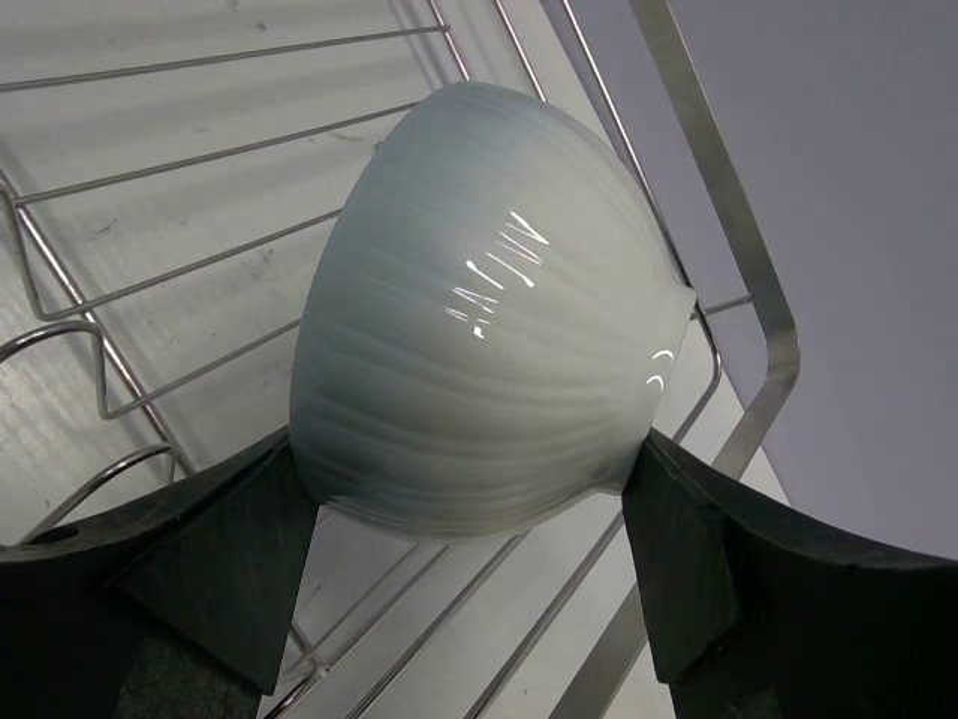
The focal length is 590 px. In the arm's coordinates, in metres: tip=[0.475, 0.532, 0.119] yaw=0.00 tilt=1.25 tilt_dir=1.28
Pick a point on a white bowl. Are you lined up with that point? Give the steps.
White bowl: at (479, 316)
Spot straight below the gripper: (469, 429)
Gap right in the image: about -0.036 m
Gap up in the image: about 0.009 m
Image right, in the arm's axes = (cos(yaw), sin(yaw)) = (cos(0.00), sin(0.00)) = (1.000, 0.000)
Image up, in the arm's axes = (-sin(yaw), cos(yaw)) = (0.000, 1.000)
Move = gap right * image right + gap up * image up = -0.036 * (1.000, 0.000) + 0.009 * (0.000, 1.000) = (-0.036, 0.009) m
Target = tip + move = (0.475, 0.532) + (-0.036, 0.009) = (0.439, 0.541) m
Distance to move = sqrt((-0.036)^2 + 0.009^2) = 0.037 m
Lined up (within 0.02 m)? 0.037 >= 0.02, so no
